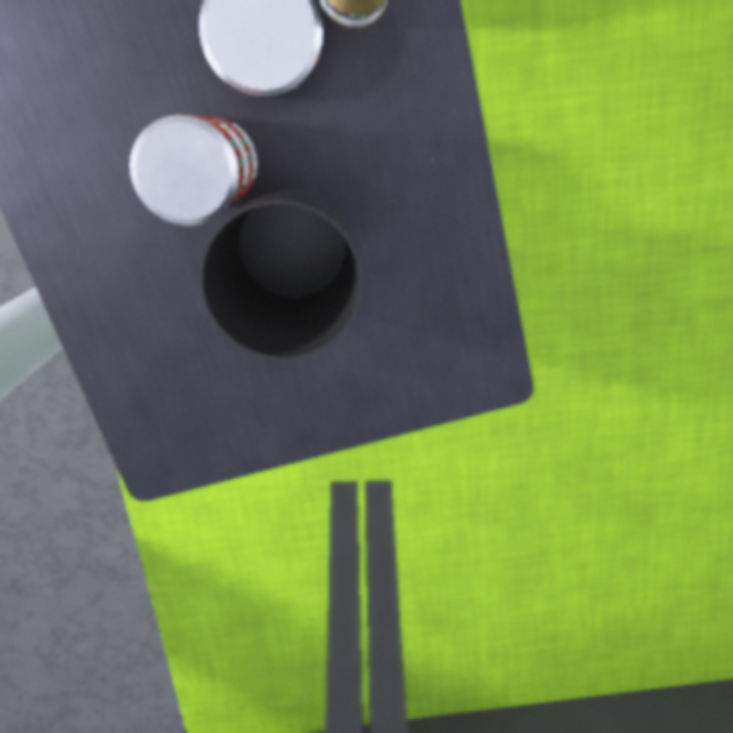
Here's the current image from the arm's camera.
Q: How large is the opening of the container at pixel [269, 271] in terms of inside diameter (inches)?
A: 3.9
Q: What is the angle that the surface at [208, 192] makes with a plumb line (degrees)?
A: 90
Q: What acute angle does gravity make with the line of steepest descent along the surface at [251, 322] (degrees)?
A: 2
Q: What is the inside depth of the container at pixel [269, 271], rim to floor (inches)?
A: 5.4
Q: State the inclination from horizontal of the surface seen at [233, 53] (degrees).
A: 0
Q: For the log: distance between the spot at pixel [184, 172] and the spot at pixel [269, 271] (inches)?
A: 5.9
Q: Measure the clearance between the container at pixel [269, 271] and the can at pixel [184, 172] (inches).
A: 0.2
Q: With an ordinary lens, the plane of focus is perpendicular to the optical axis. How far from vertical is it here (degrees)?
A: 70
